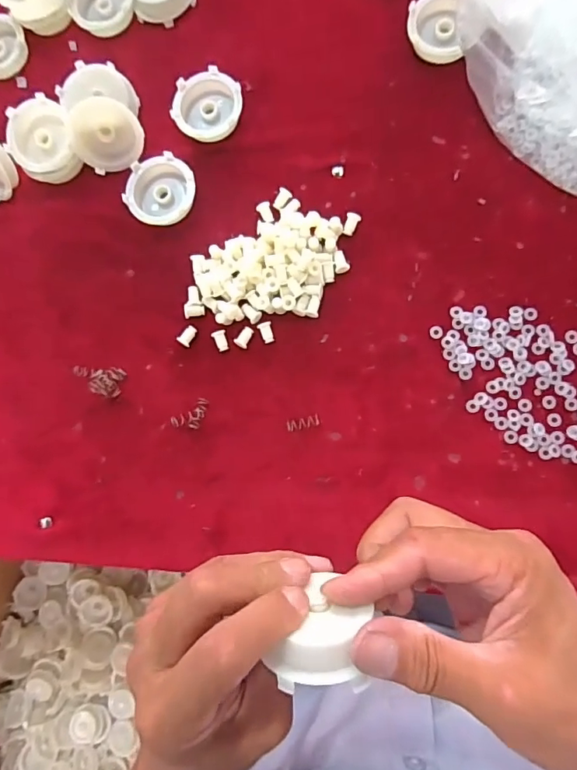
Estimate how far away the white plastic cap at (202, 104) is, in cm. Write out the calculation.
Opposite edges: (211, 65), (211, 143)
Real size: about 6.6 cm
Size in the image = 143 - 65 = 78 px
Focal length: about 480 px
Depth = focal length * real size / size in the image = 480 * 6.6 / 78 = 40.6 cm
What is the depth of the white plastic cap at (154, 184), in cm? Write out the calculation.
Opposite edges: (165, 151), (165, 226)
Real size: about 6.3 cm
Size in the image = 226 - 151 = 75 px
Depth = focal length * real size / size in the image = 480 * 6.3 / 75 = 40.3 cm
